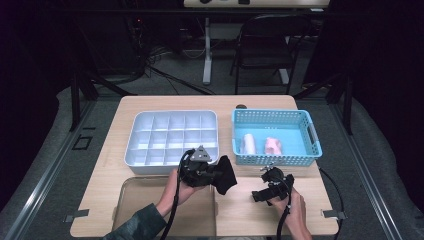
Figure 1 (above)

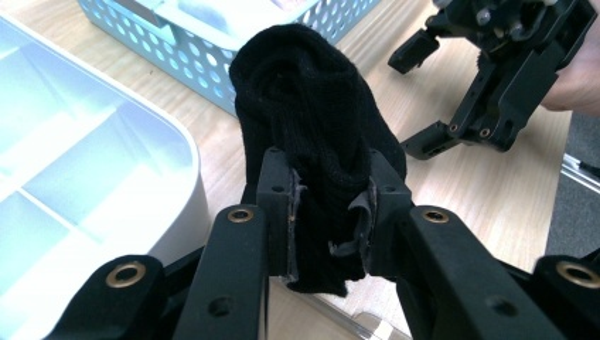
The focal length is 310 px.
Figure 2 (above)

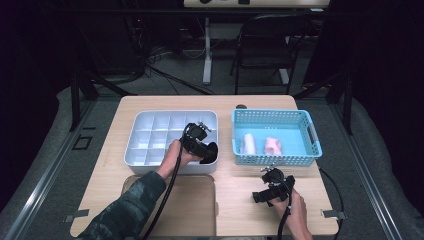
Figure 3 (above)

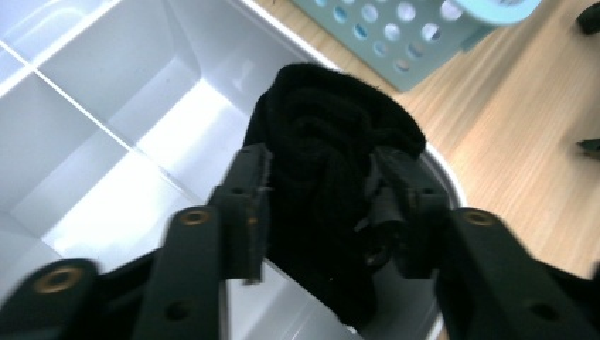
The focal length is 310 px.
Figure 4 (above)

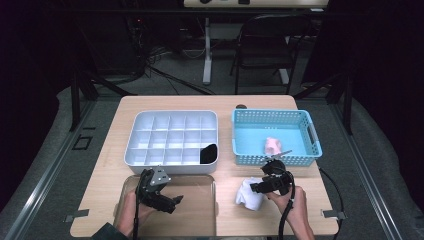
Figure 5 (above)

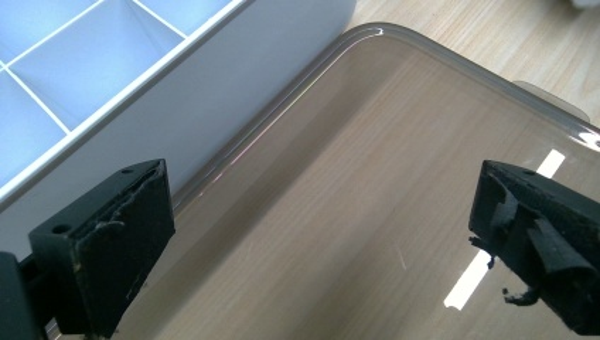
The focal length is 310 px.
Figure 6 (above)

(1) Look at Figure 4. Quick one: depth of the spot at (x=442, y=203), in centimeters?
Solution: 7.4
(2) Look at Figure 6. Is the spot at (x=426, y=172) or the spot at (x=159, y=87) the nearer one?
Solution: spot at (x=159, y=87)
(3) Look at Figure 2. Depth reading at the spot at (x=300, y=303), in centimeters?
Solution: 18.4
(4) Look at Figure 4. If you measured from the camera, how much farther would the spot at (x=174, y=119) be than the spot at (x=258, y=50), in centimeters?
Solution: 4.5
